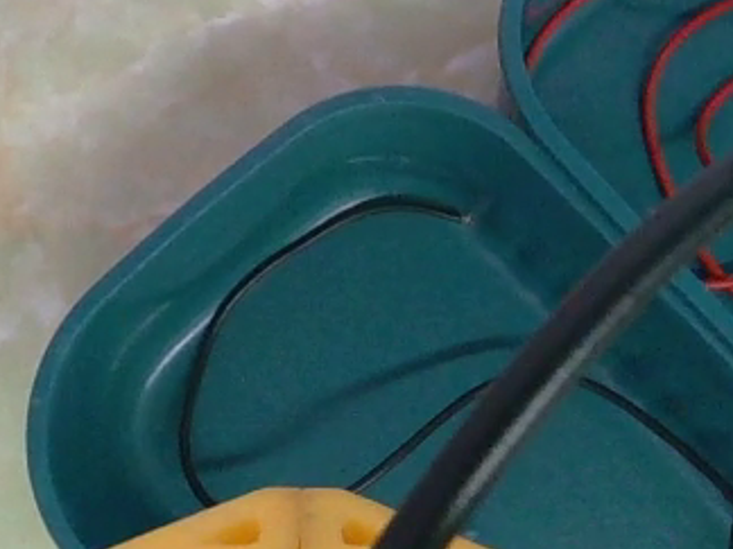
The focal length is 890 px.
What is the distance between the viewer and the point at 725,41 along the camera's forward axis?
0.317 m

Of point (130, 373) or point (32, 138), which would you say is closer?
point (130, 373)

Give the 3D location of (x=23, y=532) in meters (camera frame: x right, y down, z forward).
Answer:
(-0.112, 0.084, 0.288)

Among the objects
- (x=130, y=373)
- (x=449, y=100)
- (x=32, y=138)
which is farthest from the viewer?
(x=32, y=138)

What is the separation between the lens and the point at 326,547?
7.7 centimetres

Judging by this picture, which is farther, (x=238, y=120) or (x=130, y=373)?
(x=238, y=120)

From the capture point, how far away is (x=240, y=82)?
31.3 centimetres

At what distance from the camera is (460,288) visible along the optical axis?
300 millimetres

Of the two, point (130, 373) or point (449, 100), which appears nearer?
point (449, 100)

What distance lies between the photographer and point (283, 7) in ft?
1.041

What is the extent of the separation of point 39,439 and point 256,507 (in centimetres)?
16.1

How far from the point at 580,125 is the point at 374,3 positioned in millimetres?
85

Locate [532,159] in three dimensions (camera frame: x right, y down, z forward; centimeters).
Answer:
(4.4, -3.2, 24.3)

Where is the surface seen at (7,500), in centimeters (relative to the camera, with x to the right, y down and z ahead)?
(-11.8, 7.4, 28.9)

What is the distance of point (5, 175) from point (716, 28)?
0.257 meters

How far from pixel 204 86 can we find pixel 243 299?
0.259 feet

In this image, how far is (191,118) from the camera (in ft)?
1.018

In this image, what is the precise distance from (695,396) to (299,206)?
12.9 cm

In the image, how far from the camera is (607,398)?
0.294 meters

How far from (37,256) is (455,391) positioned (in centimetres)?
15.0

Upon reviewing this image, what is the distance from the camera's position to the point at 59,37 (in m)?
0.313

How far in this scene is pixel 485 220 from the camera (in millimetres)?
296

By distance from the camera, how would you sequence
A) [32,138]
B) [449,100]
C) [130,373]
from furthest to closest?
[32,138] > [130,373] > [449,100]
